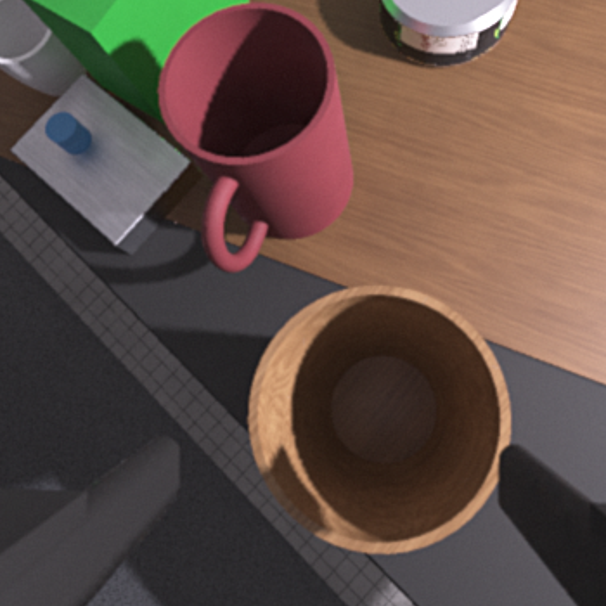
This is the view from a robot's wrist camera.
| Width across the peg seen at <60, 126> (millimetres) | 20 millimeters |
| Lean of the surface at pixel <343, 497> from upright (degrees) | 4 deg |
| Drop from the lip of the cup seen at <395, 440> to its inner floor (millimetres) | 121 millimeters |
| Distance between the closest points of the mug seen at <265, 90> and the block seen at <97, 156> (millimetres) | 19 millimeters |
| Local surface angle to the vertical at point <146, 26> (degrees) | 0 deg |
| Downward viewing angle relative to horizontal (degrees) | 75 deg |
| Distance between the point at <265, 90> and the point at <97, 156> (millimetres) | 117 millimeters |
